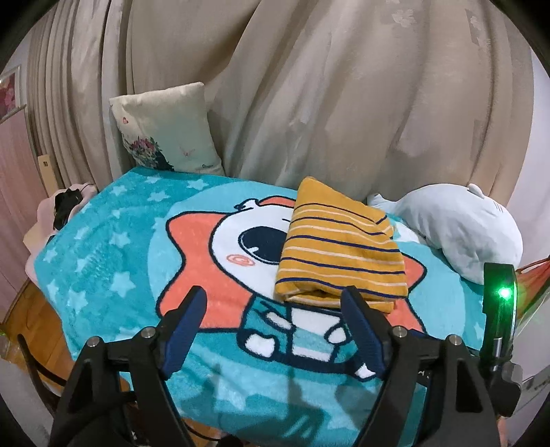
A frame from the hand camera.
Of the two, the spot at (406,107) and the spot at (423,177), the one nearest the camera is the spot at (406,107).
Of the two, the cartoon blanket located at (113,261) and the beige curtain located at (309,103), the one nearest the camera is the cartoon blanket.
Of the two, the spot at (198,405) and the spot at (238,287), the one nearest the camera is the spot at (198,405).
Of the two, the spot at (281,174) and the folded striped garment located at (339,249), the one nearest the camera is the folded striped garment located at (339,249).
